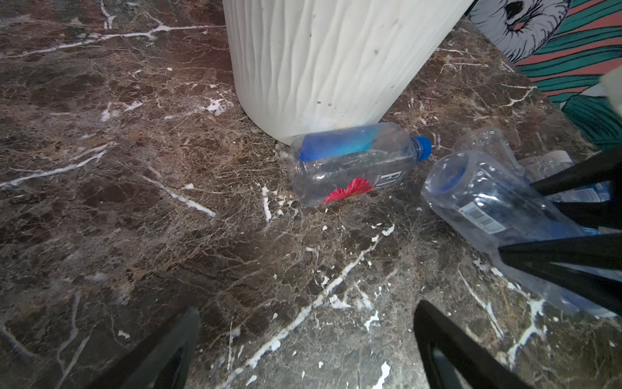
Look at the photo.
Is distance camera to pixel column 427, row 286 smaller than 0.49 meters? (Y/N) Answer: Y
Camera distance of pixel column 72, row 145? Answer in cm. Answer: Approx. 22.5 centimeters
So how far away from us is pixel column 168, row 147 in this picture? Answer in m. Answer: Approx. 0.247 meters
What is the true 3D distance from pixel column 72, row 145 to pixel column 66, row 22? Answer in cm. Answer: Approx. 20.1 centimeters
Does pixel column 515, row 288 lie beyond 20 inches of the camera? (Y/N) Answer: N
